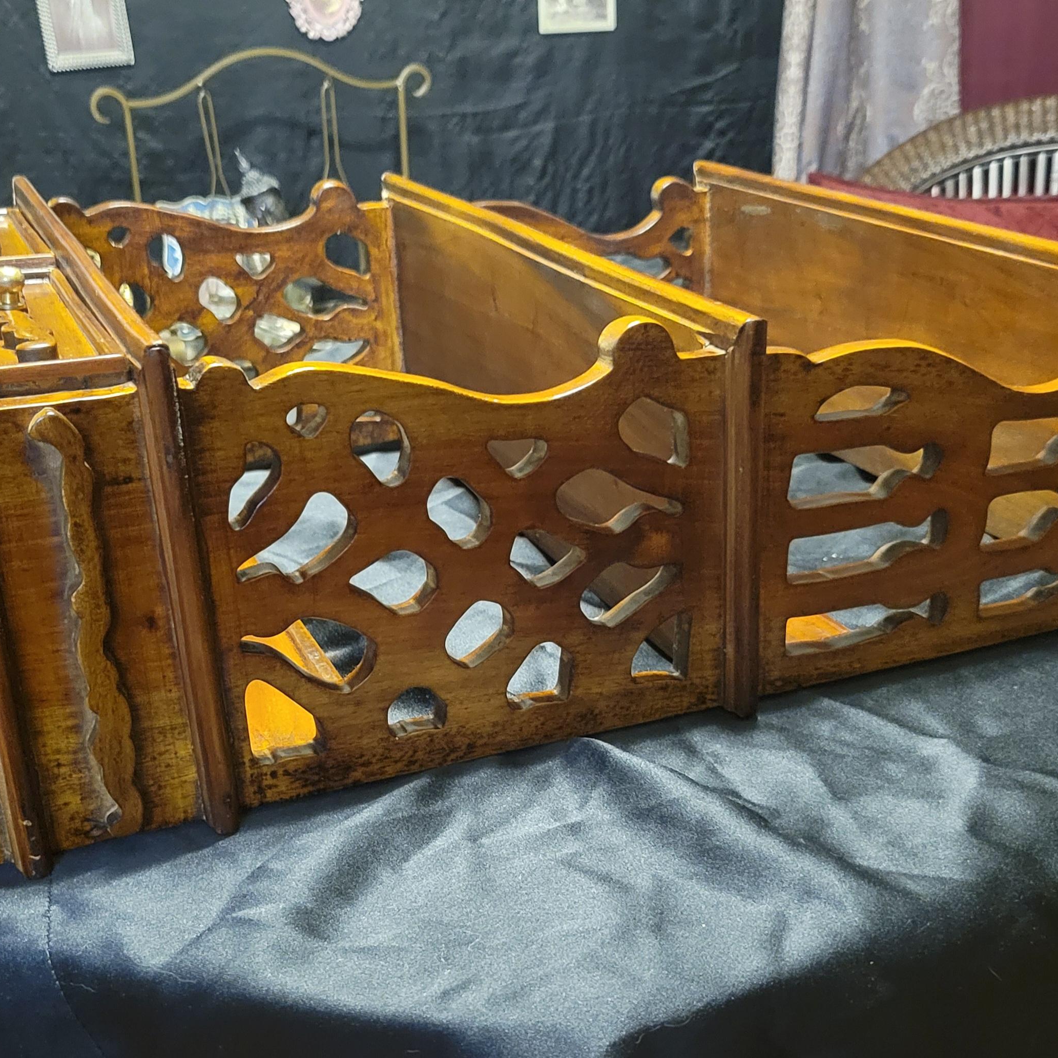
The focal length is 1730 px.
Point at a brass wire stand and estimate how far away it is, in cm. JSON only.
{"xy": [245, 57], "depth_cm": 149.3}
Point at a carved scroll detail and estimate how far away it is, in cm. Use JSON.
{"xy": [86, 634], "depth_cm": 64.2}
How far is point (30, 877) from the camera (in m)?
0.661
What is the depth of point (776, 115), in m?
1.726
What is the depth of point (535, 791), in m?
0.698
